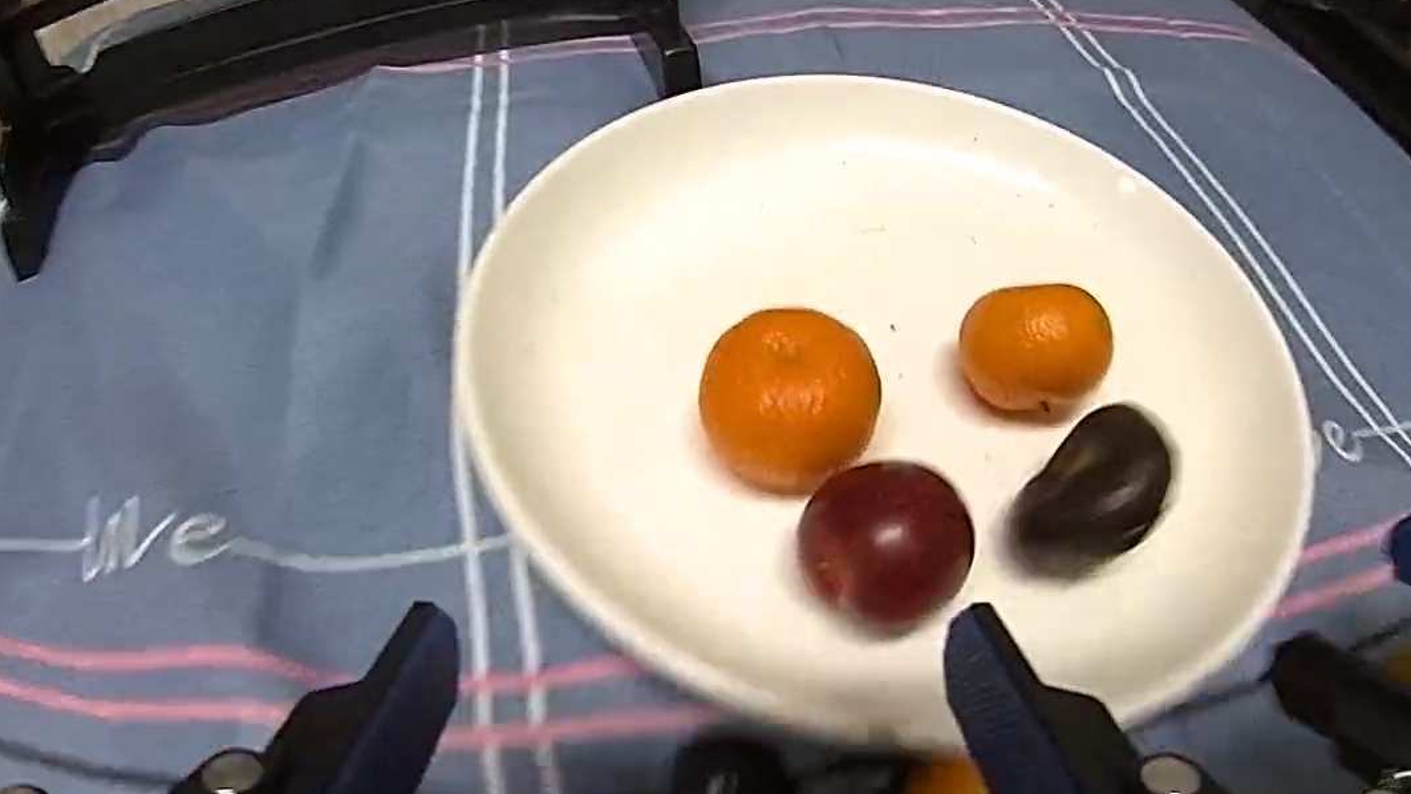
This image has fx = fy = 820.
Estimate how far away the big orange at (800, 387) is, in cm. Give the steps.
Real span ≈ 4.5 cm
Opposite edges: (713, 448), (864, 344)
Apparent span = √((864 − 713)² + (448 − 344)²) = 183 px
Distance = focal length × real span / apparent span = 820 × 4.5 / 183 = 20.2 cm
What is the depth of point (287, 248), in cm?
27.9
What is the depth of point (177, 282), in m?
0.274
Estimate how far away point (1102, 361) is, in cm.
20.6
